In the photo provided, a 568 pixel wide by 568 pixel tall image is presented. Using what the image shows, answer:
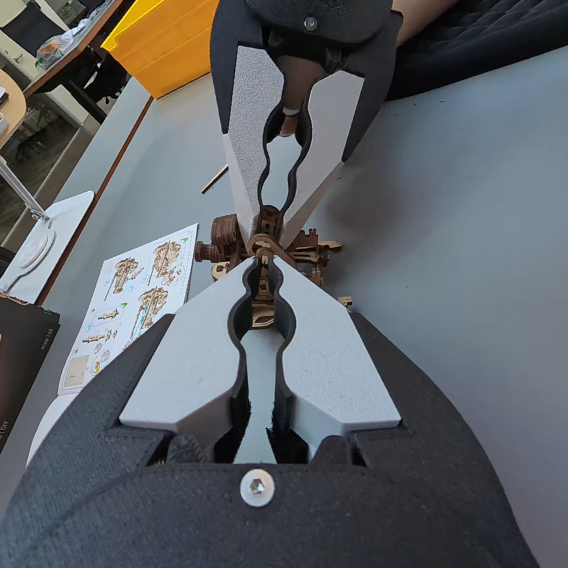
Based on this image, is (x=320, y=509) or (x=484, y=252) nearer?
(x=320, y=509)

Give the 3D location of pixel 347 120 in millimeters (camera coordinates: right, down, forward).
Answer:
(32, -84, 152)

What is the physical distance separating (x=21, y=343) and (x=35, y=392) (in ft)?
0.169

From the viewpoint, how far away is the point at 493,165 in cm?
18.4

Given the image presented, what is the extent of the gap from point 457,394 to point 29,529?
15.3 cm

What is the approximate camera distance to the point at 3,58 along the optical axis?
10.883 feet

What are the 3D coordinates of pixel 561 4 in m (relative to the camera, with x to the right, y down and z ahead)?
(0.171, -0.174, 0.194)

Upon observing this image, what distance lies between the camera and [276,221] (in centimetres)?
16.8

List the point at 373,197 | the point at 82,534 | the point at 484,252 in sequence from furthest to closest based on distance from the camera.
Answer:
the point at 373,197 → the point at 484,252 → the point at 82,534

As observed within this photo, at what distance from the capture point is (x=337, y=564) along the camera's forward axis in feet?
0.139

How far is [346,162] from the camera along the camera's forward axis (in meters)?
0.239

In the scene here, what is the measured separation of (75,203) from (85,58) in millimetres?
2125

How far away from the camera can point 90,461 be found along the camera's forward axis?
0.182 feet

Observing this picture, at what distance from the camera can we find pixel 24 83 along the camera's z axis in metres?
3.516

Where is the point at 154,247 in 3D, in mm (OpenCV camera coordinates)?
(-140, -39, 303)

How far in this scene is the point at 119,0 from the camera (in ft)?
6.235

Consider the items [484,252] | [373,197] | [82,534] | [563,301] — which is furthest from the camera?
[373,197]

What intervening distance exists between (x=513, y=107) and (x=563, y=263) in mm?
116

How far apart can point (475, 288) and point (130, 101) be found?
0.734m

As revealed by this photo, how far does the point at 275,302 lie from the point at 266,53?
126 mm

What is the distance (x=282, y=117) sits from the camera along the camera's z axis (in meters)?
0.181

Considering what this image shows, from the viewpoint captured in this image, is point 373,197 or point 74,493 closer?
point 74,493

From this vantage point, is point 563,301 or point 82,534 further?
point 563,301
